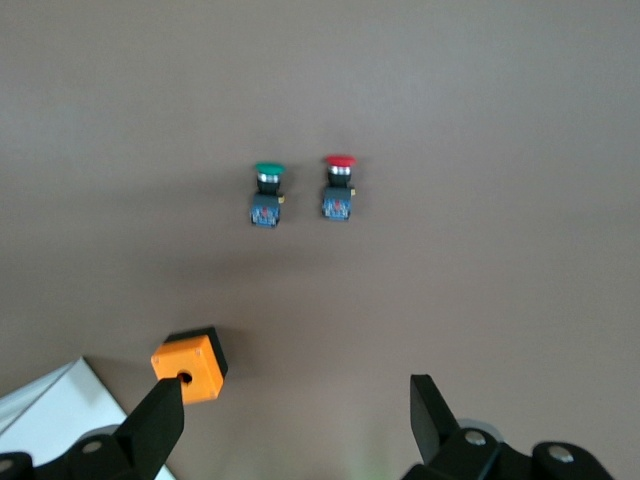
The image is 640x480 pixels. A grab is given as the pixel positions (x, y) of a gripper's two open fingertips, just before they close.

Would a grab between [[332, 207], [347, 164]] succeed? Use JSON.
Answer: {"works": false, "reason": "too_narrow"}

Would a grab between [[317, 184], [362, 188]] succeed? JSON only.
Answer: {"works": true}

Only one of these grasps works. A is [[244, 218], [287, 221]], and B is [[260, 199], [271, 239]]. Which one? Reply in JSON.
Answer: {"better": "A", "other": "finger_hits_object"}

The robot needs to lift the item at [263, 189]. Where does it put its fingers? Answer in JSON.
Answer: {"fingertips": [[248, 190], [291, 196]]}

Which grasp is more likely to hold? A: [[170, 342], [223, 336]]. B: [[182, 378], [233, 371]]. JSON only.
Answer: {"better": "B", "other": "finger_hits_object"}

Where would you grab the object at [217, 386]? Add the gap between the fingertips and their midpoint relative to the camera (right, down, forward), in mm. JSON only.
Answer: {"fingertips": [[182, 375], [231, 364]], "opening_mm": 75, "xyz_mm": [-164, 183, 549]}

